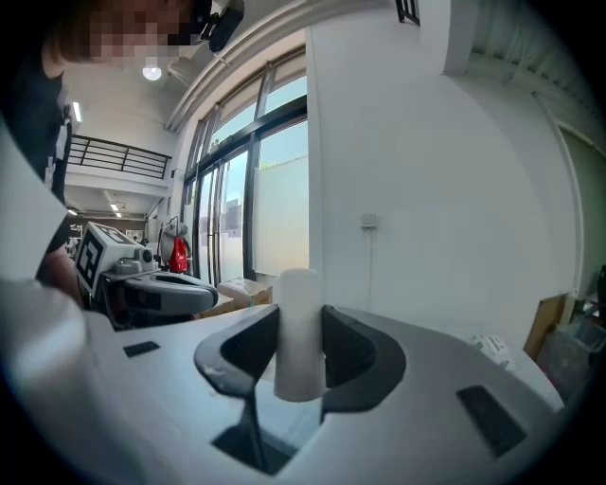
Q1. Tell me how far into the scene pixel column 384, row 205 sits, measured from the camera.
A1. Somewhere near 739 mm.

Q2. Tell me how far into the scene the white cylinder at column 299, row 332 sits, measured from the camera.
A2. Somewhere near 93 mm.

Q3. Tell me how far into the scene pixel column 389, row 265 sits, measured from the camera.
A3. Somewhere near 727 mm.

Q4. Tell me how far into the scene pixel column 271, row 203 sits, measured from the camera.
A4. Somewhere near 1525 mm.

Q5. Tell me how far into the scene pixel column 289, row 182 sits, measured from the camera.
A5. Somewhere near 1415 mm.

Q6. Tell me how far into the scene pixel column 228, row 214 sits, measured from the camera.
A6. Somewhere near 1858 mm.

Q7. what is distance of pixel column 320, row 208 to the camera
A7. I'd say 898 mm.

